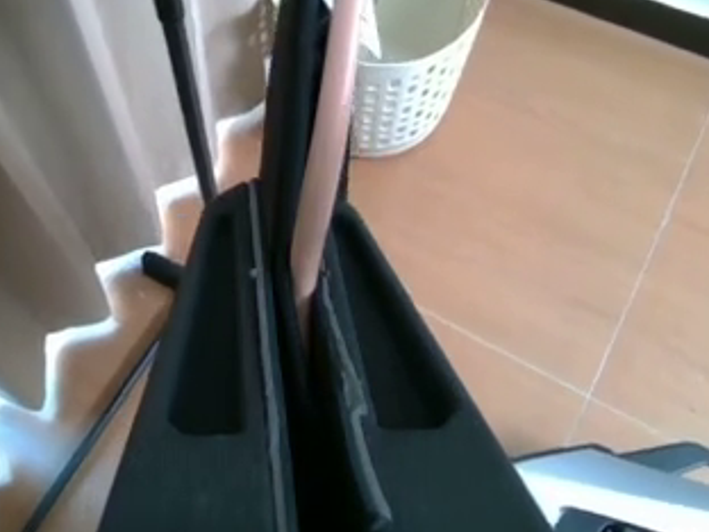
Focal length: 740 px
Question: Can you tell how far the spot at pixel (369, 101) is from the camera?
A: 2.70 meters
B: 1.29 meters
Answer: B

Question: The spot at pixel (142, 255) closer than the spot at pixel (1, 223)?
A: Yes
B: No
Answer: B

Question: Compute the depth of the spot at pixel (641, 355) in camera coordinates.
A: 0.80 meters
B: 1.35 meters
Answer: B

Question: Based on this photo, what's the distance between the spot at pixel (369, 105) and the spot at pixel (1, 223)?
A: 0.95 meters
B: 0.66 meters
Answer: B

